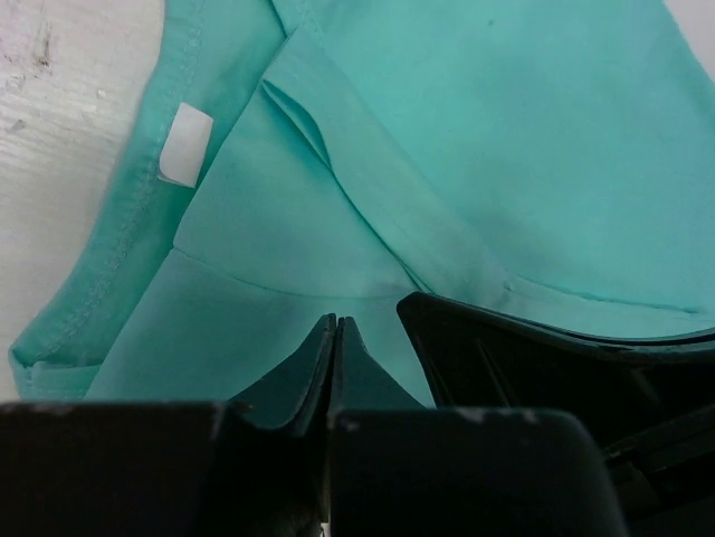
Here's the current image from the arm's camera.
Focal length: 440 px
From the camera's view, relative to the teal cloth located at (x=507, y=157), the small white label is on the left.
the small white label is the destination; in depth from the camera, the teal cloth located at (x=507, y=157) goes closer
